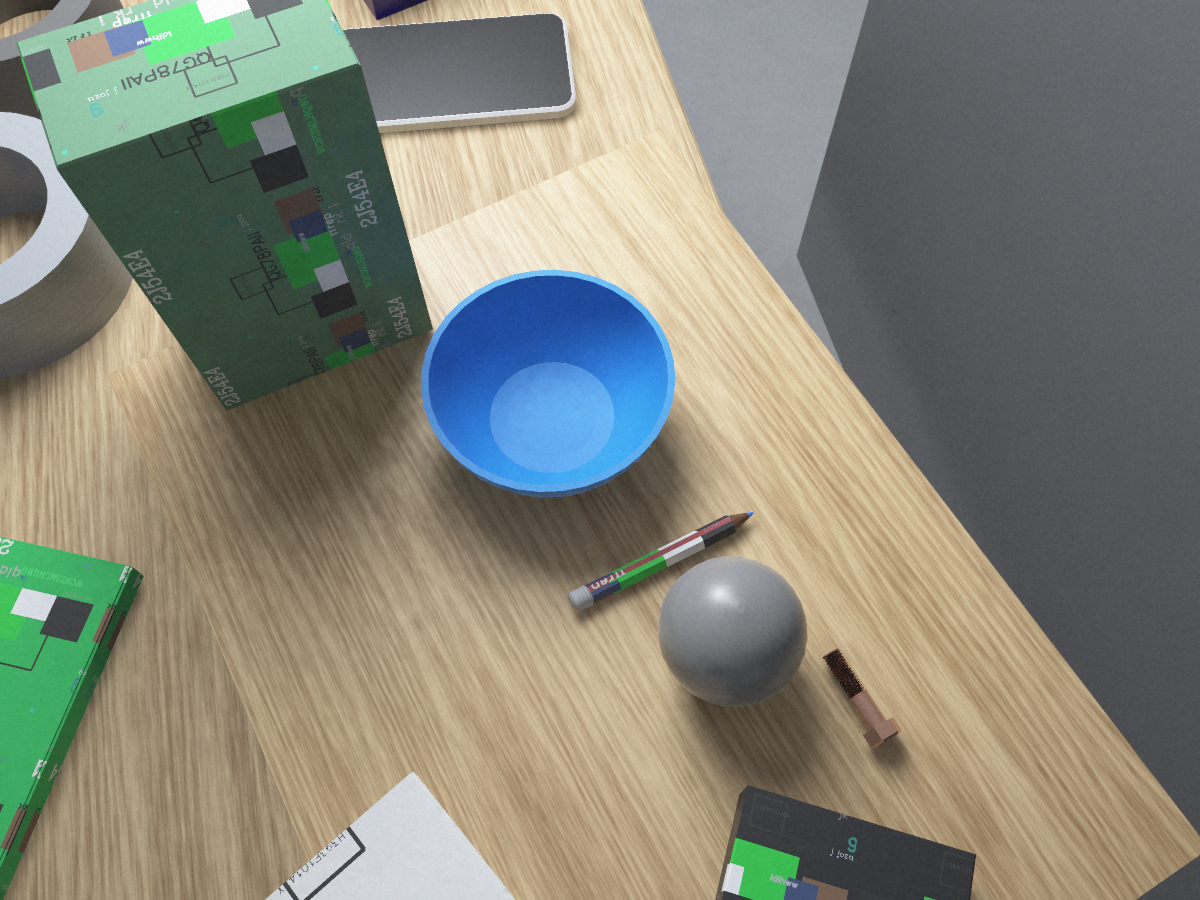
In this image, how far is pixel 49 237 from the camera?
454mm

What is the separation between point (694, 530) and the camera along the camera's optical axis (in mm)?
446

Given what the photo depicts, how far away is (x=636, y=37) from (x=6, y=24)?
348 millimetres

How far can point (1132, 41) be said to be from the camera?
2.327 ft

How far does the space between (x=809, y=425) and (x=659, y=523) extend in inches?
3.28

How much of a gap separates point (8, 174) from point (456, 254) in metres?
0.21

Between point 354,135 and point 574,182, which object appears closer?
point 354,135

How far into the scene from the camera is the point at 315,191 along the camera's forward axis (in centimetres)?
38.1

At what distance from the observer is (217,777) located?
403 millimetres

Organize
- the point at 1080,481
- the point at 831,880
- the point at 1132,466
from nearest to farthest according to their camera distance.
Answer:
the point at 831,880 → the point at 1132,466 → the point at 1080,481

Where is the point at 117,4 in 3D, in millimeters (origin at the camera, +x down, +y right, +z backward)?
(-233, -253, -545)

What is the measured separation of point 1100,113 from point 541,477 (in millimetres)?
561

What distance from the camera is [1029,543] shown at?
3.312 ft

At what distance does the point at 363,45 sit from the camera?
0.56 metres

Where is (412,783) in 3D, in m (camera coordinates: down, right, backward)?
(0.125, -0.070, -0.391)

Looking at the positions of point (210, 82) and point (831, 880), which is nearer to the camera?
point (210, 82)

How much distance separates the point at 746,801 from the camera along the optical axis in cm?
37.2
